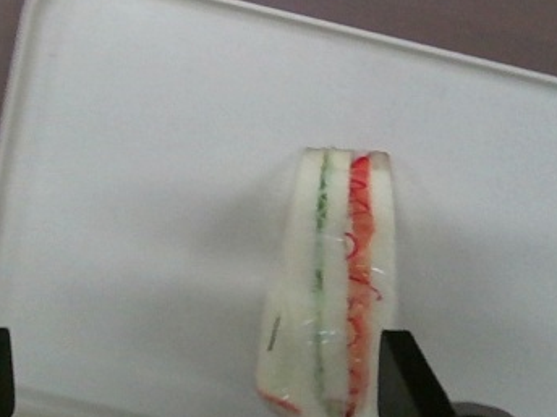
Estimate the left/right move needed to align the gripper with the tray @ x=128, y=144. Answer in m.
For the tray: 0.054 meters to the left.
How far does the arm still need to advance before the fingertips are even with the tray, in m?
0.197 meters in the pointing direction.
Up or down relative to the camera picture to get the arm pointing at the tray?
In the picture, up.
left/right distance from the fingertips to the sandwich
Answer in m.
0.058 meters to the right, approximately.
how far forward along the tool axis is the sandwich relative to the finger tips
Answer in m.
0.157 meters or so.
